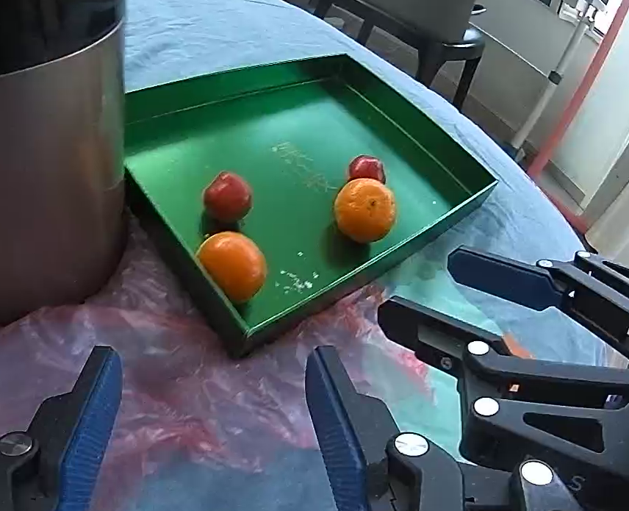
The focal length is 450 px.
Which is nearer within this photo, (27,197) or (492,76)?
(27,197)

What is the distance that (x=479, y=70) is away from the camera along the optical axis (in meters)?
1.592

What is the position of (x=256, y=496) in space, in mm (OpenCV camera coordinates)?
(-23, 117, 197)

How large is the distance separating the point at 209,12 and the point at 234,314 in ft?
1.528

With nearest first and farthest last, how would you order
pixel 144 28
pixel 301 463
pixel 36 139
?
pixel 36 139
pixel 301 463
pixel 144 28

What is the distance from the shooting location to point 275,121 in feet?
1.293

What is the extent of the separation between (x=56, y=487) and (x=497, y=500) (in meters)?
0.082

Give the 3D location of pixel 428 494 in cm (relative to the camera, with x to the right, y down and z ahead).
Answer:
(2.2, 4.0, 6.8)

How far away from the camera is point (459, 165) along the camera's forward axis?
1.385 ft

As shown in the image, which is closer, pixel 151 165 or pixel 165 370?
pixel 165 370

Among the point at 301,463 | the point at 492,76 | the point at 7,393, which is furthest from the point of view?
the point at 492,76

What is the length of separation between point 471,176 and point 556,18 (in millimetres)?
1330

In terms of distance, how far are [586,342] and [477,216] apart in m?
0.157

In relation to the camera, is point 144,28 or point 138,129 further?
point 144,28

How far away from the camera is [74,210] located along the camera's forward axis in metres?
0.189

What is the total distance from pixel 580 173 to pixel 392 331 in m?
2.086

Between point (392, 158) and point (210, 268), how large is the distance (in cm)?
23.9

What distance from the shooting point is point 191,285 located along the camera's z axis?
0.250 metres

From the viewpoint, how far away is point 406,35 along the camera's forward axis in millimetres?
1082

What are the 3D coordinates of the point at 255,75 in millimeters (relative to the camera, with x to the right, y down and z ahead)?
(-50, -169, 398)

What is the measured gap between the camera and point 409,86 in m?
0.528

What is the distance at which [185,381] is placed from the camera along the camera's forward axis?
0.221 metres

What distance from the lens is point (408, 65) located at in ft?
6.235
